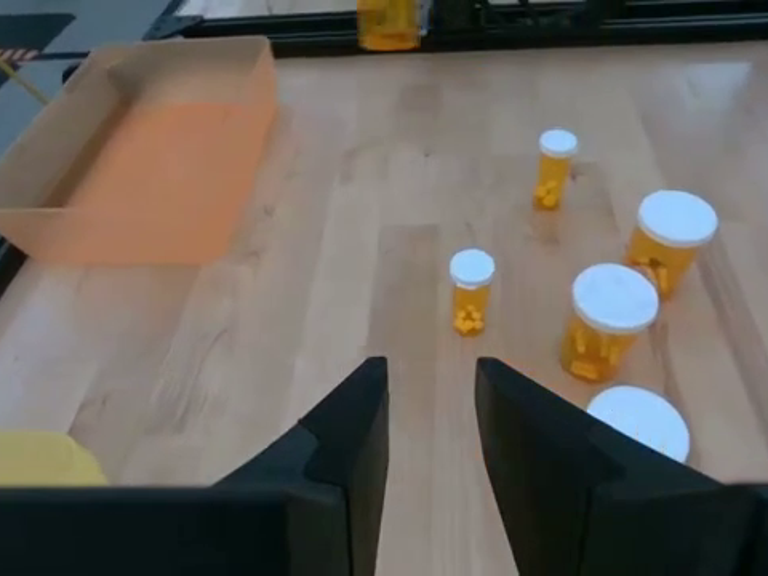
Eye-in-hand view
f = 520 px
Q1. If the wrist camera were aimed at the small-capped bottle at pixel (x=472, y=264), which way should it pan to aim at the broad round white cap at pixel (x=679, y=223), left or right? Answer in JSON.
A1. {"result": "right"}

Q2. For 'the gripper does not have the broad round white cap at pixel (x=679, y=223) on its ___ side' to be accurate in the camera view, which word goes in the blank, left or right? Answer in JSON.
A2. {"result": "left"}

